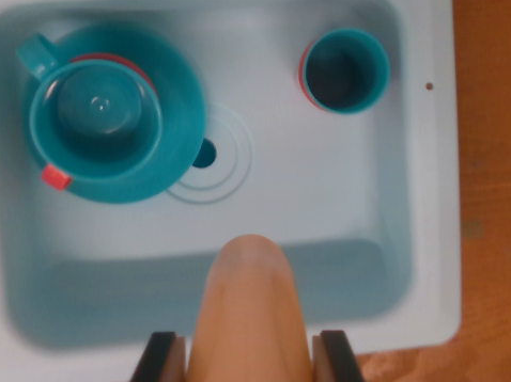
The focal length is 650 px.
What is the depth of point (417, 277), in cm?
33.5
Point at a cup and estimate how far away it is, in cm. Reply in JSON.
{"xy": [95, 112], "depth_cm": 34.0}
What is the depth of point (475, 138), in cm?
42.4
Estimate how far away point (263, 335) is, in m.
0.127
